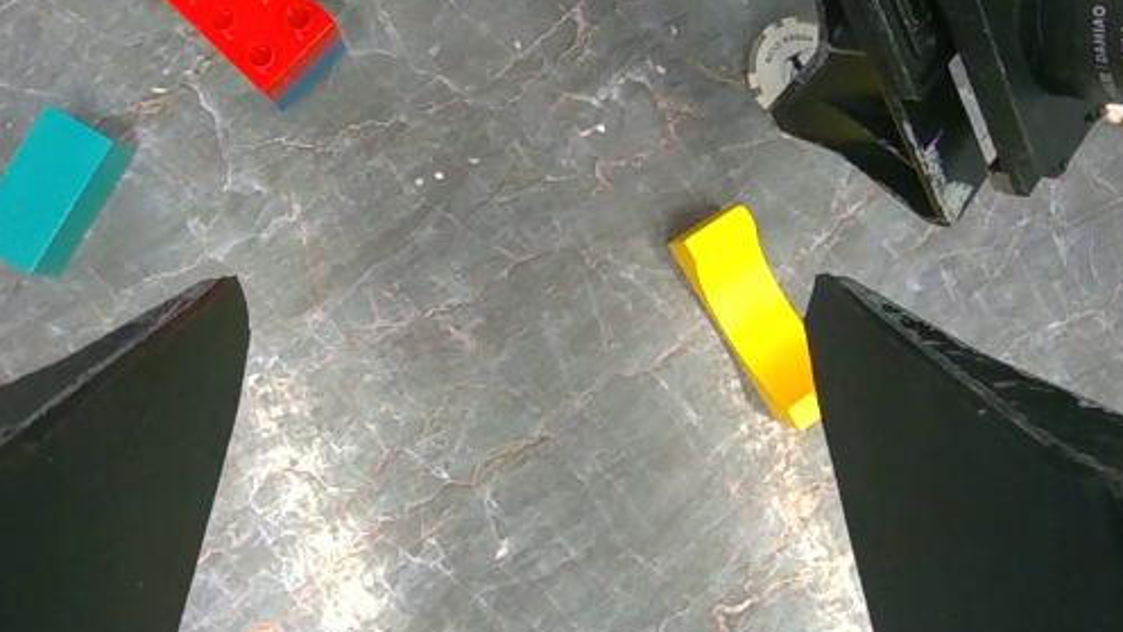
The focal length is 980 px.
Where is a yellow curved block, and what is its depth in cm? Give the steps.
Location: (718, 248)
Opposite edges: (706, 222), (807, 425)
Span in pixels = sqrt((807 - 706)^2 + (425 - 222)^2) = 227 px
True span: about 7.7 cm
Depth = focal length * true span / span in pixels = 980 * 7.7 / 227 = 33.2 cm
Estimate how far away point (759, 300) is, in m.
0.347
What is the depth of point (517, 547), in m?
0.340
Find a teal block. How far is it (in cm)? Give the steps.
Location: (39, 209)
Opposite edges: (7, 262), (90, 129)
Span in pixels = sqrt((90 - 7)^2 + (262 - 129)^2) = 157 px
True span: about 4.9 cm
Depth = focal length * true span / span in pixels = 980 * 4.9 / 157 = 30.6 cm
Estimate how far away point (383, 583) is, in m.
0.334
